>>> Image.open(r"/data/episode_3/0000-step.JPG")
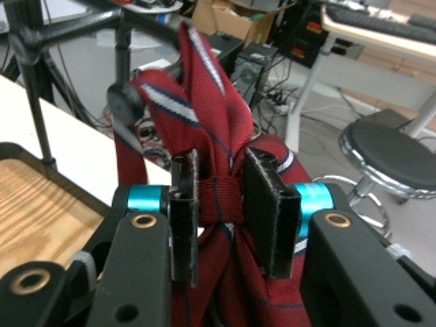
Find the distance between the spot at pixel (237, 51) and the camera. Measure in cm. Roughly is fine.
155 cm

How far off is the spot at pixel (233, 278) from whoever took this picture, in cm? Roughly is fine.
10 cm

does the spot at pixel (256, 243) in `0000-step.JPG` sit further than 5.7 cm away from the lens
Yes

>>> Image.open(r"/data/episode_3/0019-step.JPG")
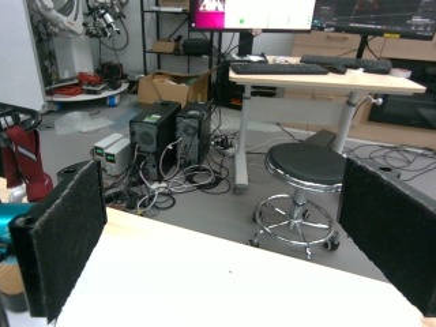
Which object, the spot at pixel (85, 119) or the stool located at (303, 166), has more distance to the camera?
The spot at pixel (85, 119)

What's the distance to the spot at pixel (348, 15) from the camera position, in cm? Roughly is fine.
148 cm

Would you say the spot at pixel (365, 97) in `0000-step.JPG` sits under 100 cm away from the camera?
No

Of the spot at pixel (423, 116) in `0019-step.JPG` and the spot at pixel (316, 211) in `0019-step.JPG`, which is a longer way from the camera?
The spot at pixel (423, 116) in `0019-step.JPG`

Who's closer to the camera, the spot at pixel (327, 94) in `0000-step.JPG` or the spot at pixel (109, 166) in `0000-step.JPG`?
The spot at pixel (109, 166) in `0000-step.JPG`

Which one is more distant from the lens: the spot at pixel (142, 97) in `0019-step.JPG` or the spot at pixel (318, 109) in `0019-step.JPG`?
The spot at pixel (142, 97) in `0019-step.JPG`

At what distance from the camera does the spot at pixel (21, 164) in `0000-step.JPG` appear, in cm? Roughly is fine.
27 cm

